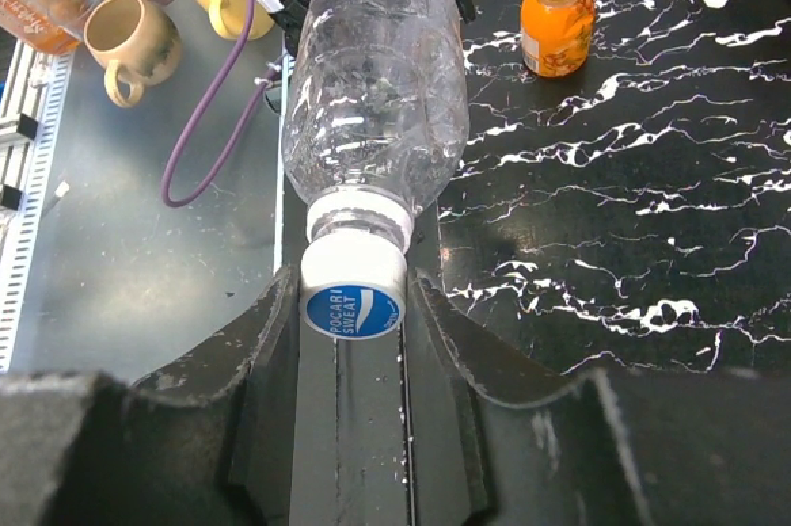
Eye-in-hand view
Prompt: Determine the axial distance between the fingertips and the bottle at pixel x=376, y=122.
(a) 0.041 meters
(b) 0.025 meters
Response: a

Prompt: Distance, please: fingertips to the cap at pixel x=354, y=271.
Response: 0.018 meters.

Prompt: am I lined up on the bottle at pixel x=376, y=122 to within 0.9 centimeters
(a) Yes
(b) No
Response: b

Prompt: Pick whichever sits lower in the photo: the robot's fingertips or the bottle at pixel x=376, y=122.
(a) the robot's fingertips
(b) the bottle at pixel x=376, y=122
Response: a

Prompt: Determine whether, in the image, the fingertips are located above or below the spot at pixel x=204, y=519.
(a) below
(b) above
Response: b

